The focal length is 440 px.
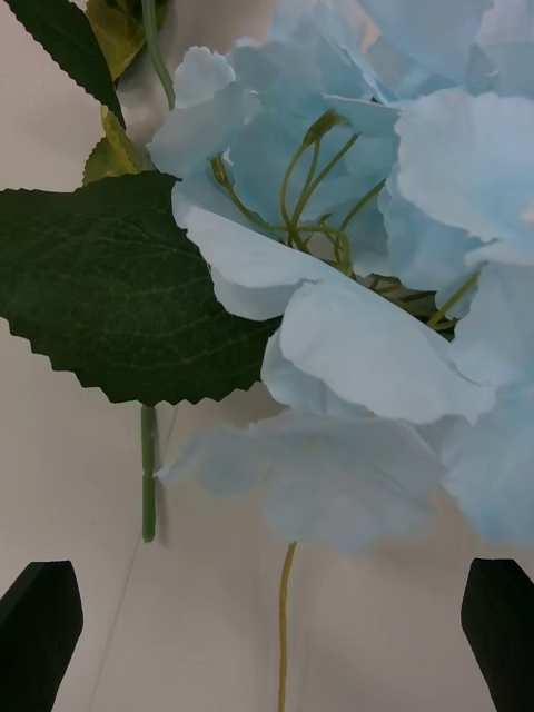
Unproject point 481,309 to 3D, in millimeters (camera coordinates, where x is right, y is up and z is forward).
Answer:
(36, 8, 71)

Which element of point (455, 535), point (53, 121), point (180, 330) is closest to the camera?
point (180, 330)

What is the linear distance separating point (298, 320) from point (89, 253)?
0.066 meters

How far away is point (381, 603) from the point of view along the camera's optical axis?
0.589 feet

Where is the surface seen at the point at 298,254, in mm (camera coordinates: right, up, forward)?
(7, 18, 77)

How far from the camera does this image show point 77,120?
8.21 inches

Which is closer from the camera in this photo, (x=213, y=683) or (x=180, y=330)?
(x=180, y=330)

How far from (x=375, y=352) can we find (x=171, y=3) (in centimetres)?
20.1

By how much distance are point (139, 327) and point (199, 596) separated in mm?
160

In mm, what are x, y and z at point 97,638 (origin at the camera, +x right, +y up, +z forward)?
(-87, -150, 231)

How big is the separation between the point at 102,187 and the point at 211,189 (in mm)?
34

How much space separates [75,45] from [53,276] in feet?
0.336

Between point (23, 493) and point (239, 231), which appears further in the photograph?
point (23, 493)

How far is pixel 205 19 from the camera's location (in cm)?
18.3

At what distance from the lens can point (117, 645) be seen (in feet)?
0.743

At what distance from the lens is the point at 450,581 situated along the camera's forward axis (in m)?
0.170

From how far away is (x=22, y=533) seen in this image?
24.1cm

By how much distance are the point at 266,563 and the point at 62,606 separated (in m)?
0.117

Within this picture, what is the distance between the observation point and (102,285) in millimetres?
105

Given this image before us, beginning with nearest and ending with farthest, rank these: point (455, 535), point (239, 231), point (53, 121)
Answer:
point (239, 231)
point (455, 535)
point (53, 121)

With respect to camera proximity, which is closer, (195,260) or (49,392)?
(195,260)

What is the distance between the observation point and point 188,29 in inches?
7.33

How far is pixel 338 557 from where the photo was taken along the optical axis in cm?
18.4
